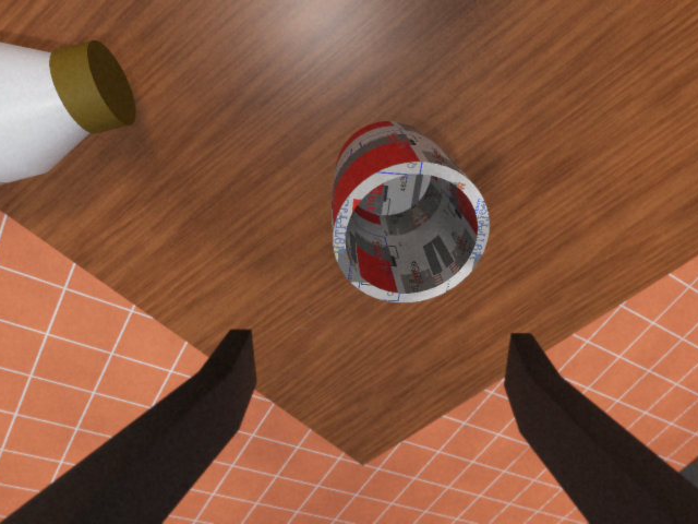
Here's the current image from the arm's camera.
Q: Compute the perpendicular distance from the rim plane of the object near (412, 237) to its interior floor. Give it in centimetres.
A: 6.2
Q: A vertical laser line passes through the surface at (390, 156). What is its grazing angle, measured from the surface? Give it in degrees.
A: 1
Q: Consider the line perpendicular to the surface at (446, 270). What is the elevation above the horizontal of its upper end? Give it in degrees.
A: 1
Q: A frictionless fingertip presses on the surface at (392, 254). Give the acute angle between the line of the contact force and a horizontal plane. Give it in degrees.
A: 4
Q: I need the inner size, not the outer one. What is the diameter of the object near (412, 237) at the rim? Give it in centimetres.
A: 5.0
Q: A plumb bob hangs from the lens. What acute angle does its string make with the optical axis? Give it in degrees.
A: 31
